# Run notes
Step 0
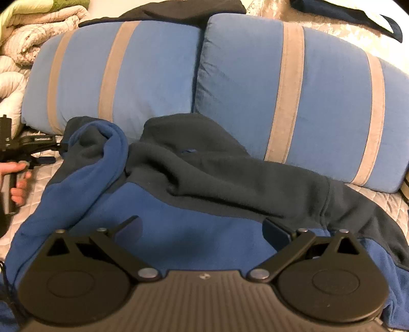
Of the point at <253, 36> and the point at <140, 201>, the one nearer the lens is the point at <140, 201>.
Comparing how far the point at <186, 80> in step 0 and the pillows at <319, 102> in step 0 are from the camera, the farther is the point at <186, 80> in step 0.
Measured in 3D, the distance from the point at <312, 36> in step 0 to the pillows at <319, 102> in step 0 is 6 in.
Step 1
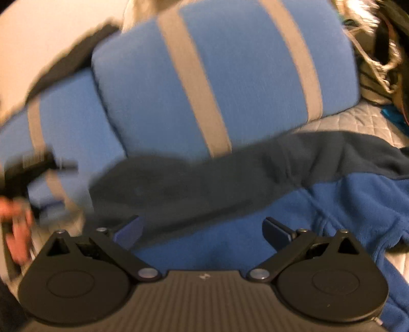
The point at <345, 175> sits 8 in from the camera.
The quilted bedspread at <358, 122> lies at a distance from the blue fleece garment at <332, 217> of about 10 in.
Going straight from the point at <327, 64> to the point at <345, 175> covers 9 in.
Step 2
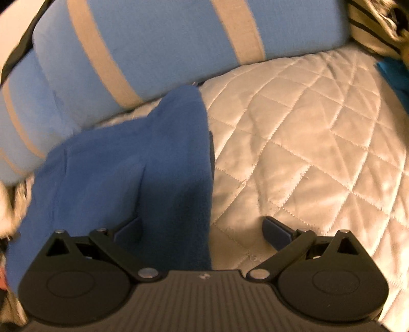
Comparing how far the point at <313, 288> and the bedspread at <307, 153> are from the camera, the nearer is the point at <313, 288>.
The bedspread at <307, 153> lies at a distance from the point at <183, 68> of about 8 in.
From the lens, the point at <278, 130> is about 7 in away.
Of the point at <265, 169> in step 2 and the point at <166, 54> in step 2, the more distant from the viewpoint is the point at <166, 54> in step 2.
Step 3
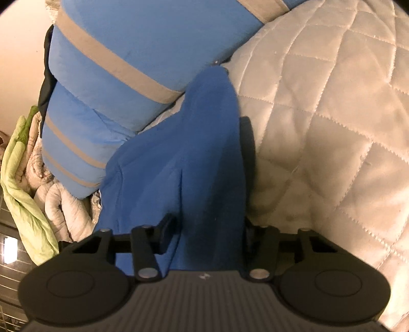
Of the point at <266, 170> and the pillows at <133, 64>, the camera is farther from the pillows at <133, 64>.
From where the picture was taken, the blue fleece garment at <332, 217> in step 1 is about 7 in away.
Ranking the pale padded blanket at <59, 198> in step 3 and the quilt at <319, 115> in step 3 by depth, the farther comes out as the pale padded blanket.
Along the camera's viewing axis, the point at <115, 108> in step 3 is 13 in out.
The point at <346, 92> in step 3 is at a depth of 4 in.
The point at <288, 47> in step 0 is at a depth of 11 in.
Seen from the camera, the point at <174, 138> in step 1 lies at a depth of 13 in.
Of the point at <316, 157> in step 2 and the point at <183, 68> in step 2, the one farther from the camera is the point at <183, 68> in step 2.
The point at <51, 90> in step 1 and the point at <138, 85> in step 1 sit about 9 in from each other.
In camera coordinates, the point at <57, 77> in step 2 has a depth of 10 in.
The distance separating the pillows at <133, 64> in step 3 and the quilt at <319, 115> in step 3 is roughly 10 in.
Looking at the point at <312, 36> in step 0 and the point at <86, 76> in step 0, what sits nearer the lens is the point at <312, 36> in step 0.
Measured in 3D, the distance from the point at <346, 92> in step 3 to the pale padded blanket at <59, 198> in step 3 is 39 in.
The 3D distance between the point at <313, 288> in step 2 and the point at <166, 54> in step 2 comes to 12 in.
